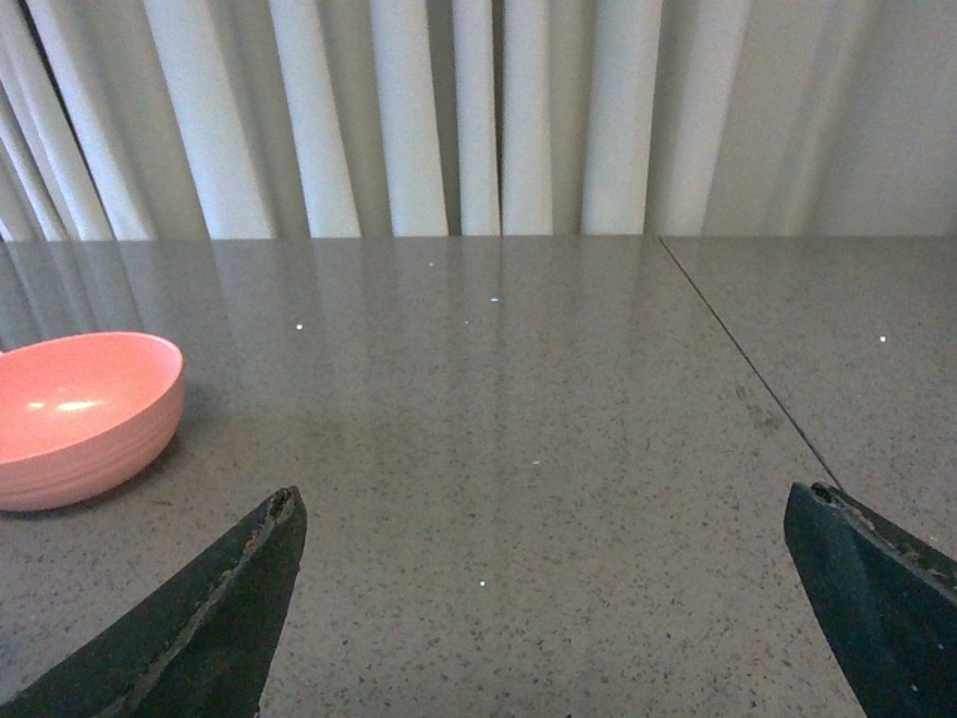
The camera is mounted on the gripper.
Please say if the bowl near (91,403) is on the left or right of the tool.
Answer:
left
What is the forward (approach-axis) distance from the jaw tips to the bowl near (91,403)? Round it. Write numbers in words.
Answer:
twenty-five centimetres
